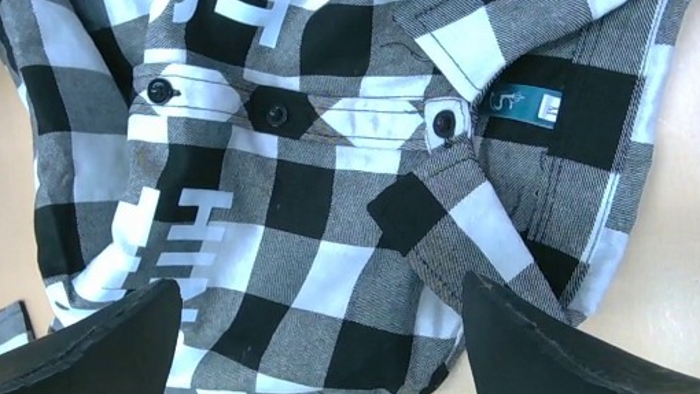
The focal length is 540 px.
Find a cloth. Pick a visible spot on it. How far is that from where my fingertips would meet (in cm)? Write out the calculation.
Where the fingertips would meet: at (319, 288), depth ≈ 14.9 cm
Cloth: at (279, 83), depth ≈ 28.4 cm
Forward = object depth - fingertip depth = 28.4 - 14.9 = 13.5 cm
Right of the fingertips ≈ -2.6 cm
Down from the fingertips ≈ -9.0 cm
Total distance = √(forward² + right² + down²) = √(13.5² + (-2.6)² + (-9.0)²) = 16.4 cm
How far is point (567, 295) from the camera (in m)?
0.228
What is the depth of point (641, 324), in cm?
23.2
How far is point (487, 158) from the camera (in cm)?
24.1
